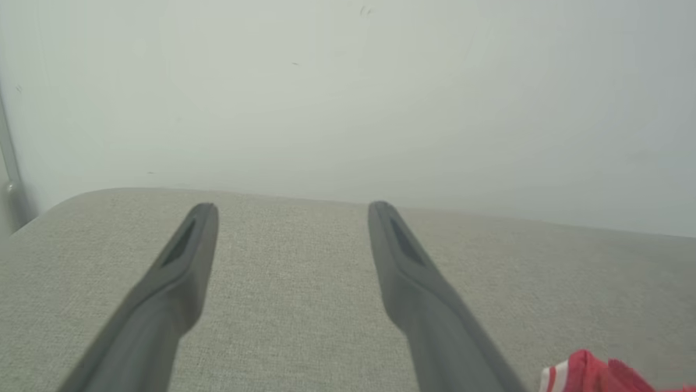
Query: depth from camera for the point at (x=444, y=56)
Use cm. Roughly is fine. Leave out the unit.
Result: 65
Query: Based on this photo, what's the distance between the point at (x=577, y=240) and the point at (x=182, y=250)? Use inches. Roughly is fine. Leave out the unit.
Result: 21
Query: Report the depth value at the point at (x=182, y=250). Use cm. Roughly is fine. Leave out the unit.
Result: 8
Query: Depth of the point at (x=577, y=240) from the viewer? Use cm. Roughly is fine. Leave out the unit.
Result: 51
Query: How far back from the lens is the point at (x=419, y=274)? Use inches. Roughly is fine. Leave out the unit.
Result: 3
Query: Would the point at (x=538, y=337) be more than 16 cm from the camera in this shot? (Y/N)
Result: Y
